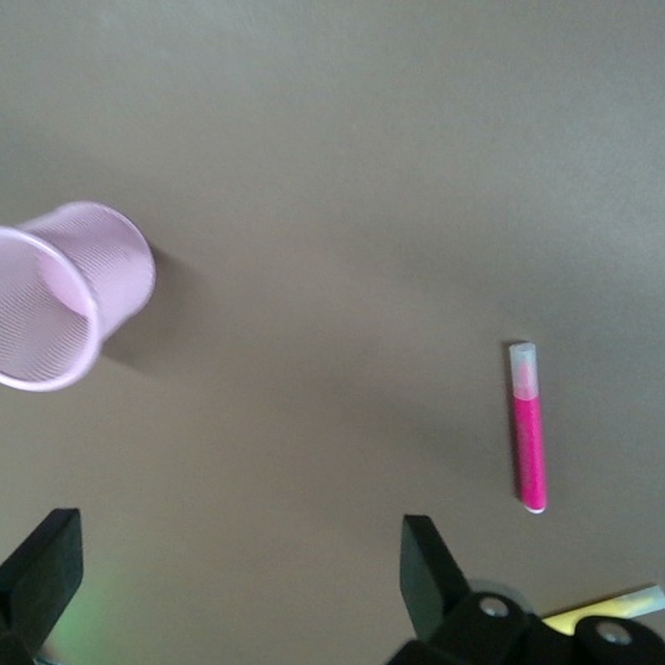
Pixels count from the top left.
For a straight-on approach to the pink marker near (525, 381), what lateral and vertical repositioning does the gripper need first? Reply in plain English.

The gripper is lined up with the pink marker near (525, 381) once it moves 171 millimetres to the right and 21 millimetres up.

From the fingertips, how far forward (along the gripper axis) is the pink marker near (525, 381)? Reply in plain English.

Measured along the approach axis, the fingertips are short of the pink marker near (525, 381) by 187 millimetres.

